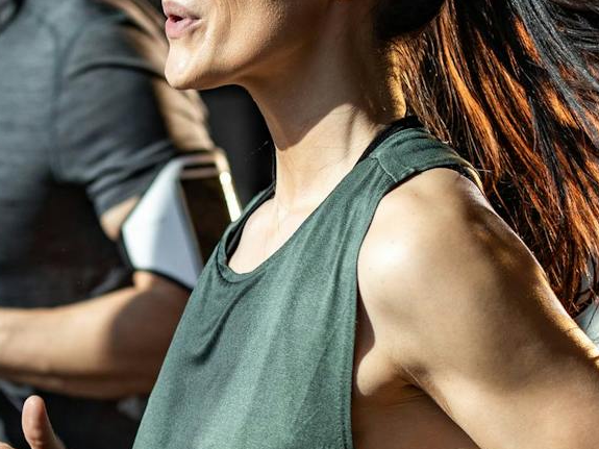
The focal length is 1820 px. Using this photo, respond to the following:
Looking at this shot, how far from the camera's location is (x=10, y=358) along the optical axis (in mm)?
1556

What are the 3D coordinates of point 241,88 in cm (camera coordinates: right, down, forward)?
(-4, -9, 117)

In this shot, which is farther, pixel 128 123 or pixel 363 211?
pixel 128 123

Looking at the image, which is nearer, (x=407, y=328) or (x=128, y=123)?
(x=407, y=328)

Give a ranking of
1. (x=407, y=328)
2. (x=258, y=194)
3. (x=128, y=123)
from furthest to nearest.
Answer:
1. (x=128, y=123)
2. (x=258, y=194)
3. (x=407, y=328)

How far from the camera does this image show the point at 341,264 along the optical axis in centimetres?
100

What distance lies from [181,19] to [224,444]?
25cm

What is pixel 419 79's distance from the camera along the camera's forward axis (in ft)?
3.67

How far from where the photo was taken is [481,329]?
0.95 metres

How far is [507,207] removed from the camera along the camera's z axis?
3.70ft

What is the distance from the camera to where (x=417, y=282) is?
0.96m

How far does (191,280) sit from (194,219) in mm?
73

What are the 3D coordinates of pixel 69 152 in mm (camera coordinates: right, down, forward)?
(-198, -62, 1556)

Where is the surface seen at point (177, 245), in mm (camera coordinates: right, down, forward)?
(-98, 17, 1453)

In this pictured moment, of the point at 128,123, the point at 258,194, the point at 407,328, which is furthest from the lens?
the point at 128,123

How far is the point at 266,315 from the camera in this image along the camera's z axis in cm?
105

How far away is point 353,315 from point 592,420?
0.14m

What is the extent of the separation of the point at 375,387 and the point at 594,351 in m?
0.12

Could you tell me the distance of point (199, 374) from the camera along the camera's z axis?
1095 millimetres

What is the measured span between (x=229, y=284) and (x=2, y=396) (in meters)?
0.55

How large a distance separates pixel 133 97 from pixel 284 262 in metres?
0.51

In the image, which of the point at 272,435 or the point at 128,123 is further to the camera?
the point at 128,123

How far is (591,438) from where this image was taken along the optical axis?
96cm
